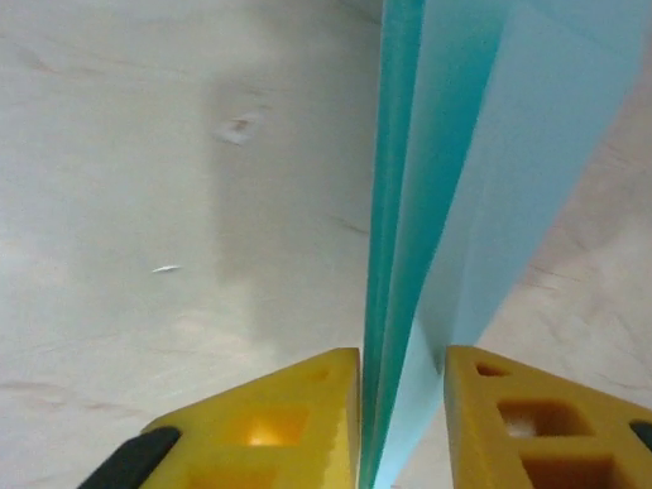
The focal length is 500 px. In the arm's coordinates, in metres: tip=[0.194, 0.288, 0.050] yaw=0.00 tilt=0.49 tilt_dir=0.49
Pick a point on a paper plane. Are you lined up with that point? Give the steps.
Paper plane: pixel (540, 9)
Spot straight below the gripper: (336, 292)
Error right in the image ≈ 0.056 m
Error up in the image ≈ 0.070 m
Image right, in the arm's axes = (cos(yaw), sin(yaw)) = (cos(0.00), sin(0.00)) = (1.000, 0.000)
Image up, in the arm's axes = (-sin(yaw), cos(yaw)) = (0.000, 1.000)
Move = error right × image right + error up × image up = 0.056 × (1.000, 0.000) + 0.070 × (0.000, 1.000) = (0.056, 0.070) m
New position = tip + move = (0.194, 0.288) + (0.056, 0.070) = (0.250, 0.358) m
Distance to move = √(0.056² + 0.070²) = 0.090 m
Lined up (within 0.02 m)? 0.090 ≥ 0.02, so no
